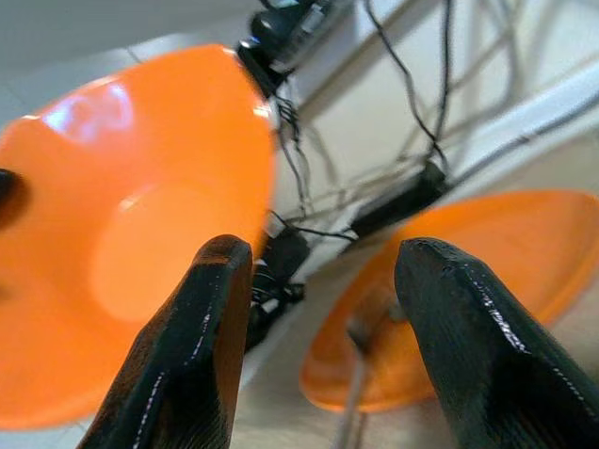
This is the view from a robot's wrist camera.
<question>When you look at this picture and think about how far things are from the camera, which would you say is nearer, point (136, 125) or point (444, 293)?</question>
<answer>point (444, 293)</answer>
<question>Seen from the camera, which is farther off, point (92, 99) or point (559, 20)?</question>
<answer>point (559, 20)</answer>
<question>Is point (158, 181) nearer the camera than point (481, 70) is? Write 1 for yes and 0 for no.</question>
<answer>1</answer>
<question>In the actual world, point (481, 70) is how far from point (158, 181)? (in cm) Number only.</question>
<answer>36.0</answer>
